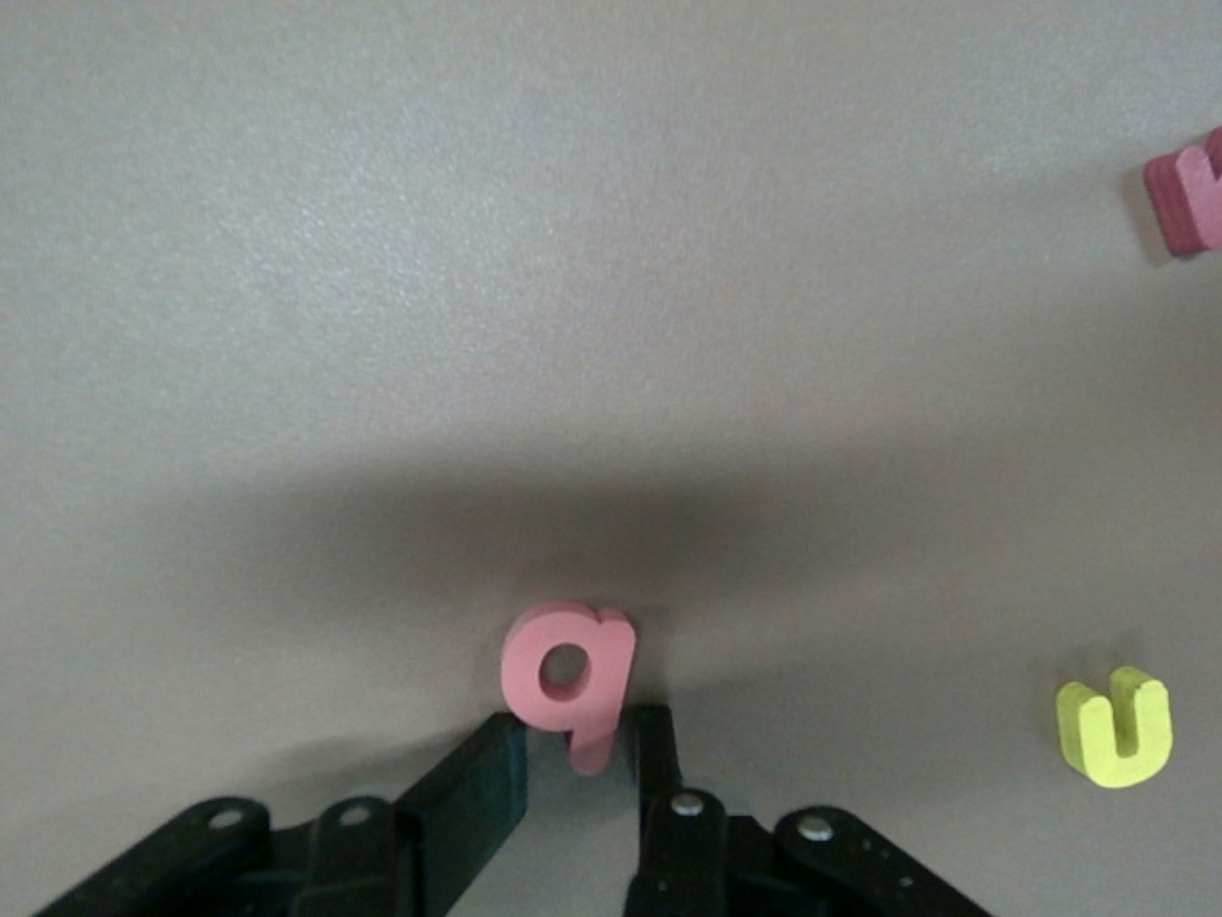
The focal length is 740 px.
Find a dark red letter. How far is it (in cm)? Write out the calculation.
Pixel: (1194, 190)
Edge pixels: (1181, 149), (1181, 256)
Size in pixels = 256 - 149 = 107 px
Physical size ≈ 2.2 cm
Depth = focal length × physical size / size in pixels = 740 × 2.2 / 107 = 15.2 cm
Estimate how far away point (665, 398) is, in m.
0.148
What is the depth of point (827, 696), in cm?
16.1
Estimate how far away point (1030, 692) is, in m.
0.168
